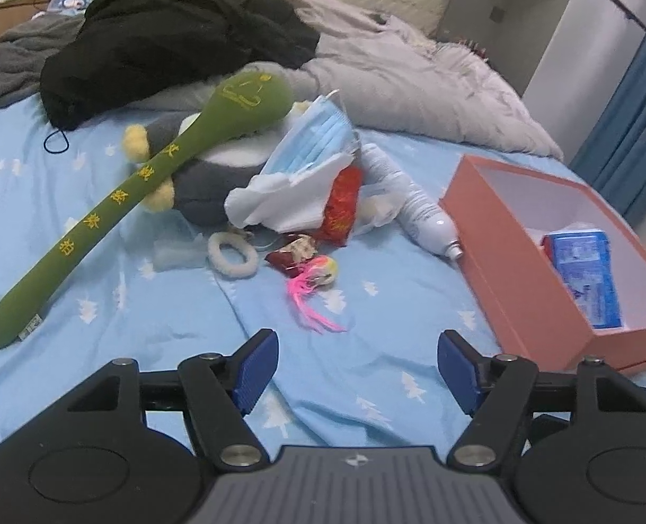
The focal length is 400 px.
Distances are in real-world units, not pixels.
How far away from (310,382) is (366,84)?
0.607m

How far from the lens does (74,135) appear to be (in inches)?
20.61

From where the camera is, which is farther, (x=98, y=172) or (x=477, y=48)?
(x=477, y=48)

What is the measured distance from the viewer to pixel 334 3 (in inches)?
41.07

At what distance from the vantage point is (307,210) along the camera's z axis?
1.534 ft

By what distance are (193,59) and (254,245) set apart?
35.9 cm

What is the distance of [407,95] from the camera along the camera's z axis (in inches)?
29.54

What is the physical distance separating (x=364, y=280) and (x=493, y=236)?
0.576 ft

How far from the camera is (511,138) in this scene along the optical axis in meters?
0.913

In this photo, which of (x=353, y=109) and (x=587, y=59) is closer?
(x=353, y=109)

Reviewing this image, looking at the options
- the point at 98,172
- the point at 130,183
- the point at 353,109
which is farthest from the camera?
the point at 353,109

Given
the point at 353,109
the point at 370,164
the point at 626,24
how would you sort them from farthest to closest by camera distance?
the point at 626,24
the point at 353,109
the point at 370,164

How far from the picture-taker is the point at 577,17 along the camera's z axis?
1.452 metres

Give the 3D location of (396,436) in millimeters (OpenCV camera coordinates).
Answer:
(60, 151, 314)

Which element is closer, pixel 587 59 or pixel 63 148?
pixel 63 148

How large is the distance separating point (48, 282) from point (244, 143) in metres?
0.273

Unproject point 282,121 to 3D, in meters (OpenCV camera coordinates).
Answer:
(-0.054, -0.179, 0.485)

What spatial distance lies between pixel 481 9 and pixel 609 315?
7.008ft

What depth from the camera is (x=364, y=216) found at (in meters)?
0.520

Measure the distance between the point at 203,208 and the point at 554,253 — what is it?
442mm

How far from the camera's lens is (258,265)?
44.4 centimetres

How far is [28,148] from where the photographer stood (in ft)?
1.522

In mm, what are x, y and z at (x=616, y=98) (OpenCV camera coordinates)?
(1840, -1034, 1841)
